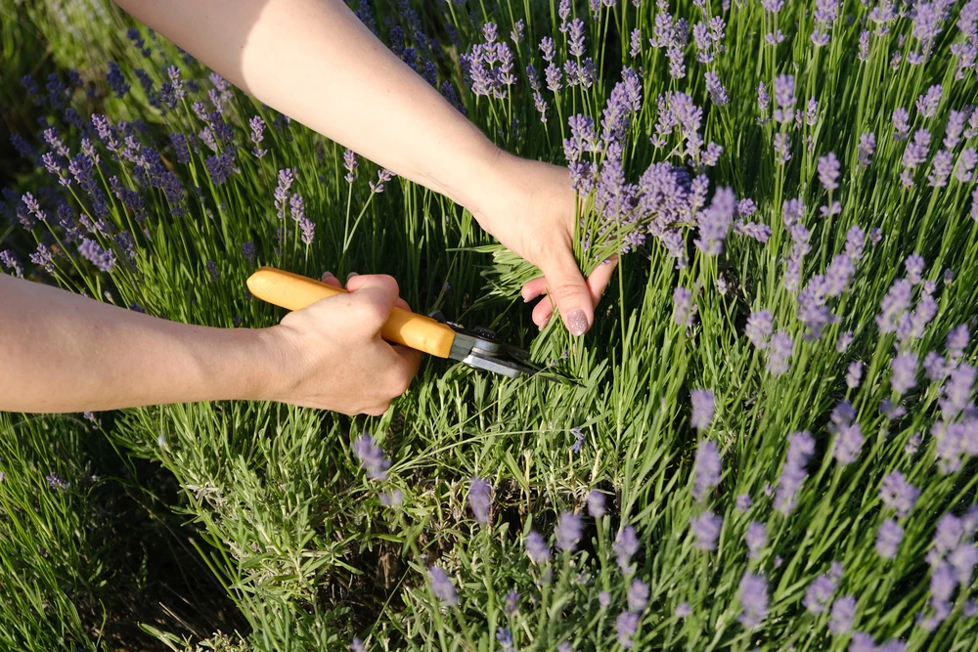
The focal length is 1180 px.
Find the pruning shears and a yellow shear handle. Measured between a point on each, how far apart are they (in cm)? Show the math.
Pruning shears: pixel (406, 326), depth ≈ 69.2 cm
Yellow shear handle: pixel (318, 290), depth ≈ 69.7 cm
Offset across the image ≈ 5.6 cm
Depth offset = 69.7 − 69.2 = 0.5 cm
Distance = √(offset across the image² + depth offset²) = √(5.6² + 0.5²) = 5.6 cm
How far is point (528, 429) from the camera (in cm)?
72.2
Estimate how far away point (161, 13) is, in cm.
73.3
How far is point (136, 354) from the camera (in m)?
0.622
